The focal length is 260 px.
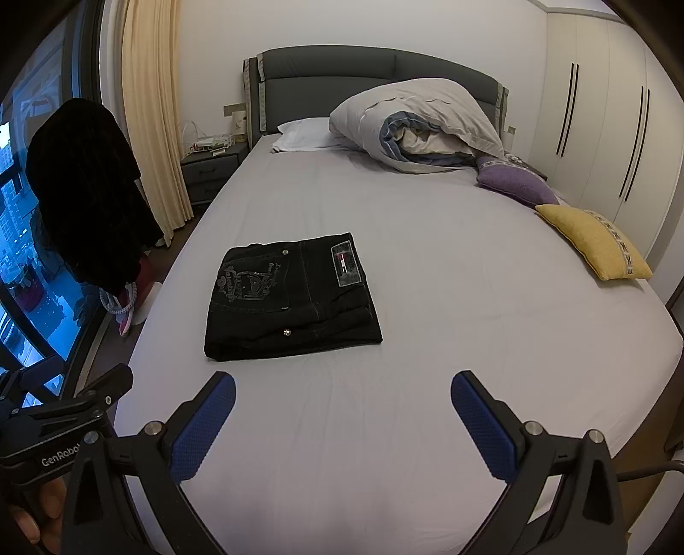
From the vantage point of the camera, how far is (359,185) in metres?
0.809

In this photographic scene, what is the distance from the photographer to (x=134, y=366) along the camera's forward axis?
31.0 cm

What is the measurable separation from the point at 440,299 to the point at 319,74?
177.6 cm

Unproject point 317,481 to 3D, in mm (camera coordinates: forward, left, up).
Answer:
(227, 26, -200)

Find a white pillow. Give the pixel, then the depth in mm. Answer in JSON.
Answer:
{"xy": [304, 134], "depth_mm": 1236}

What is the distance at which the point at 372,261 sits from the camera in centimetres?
50.6

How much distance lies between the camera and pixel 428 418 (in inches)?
11.14

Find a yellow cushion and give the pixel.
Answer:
[594, 241]

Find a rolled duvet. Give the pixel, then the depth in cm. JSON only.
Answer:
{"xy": [419, 128], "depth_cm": 86.2}

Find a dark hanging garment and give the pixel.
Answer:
[86, 192]

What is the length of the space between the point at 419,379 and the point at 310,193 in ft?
2.090

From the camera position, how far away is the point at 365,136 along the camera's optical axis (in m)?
0.890

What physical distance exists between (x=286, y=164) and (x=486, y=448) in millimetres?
1152

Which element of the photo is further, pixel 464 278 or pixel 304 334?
pixel 464 278

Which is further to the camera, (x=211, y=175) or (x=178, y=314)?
(x=211, y=175)

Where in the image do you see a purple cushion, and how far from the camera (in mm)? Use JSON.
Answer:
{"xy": [517, 183], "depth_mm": 806}

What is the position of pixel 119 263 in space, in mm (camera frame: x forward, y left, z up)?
(724, 850, 121)

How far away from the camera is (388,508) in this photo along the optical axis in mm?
204

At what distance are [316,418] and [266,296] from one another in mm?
200

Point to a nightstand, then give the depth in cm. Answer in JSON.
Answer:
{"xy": [212, 170], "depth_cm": 145.9}

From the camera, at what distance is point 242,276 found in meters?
0.415

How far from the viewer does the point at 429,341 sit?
0.369 metres
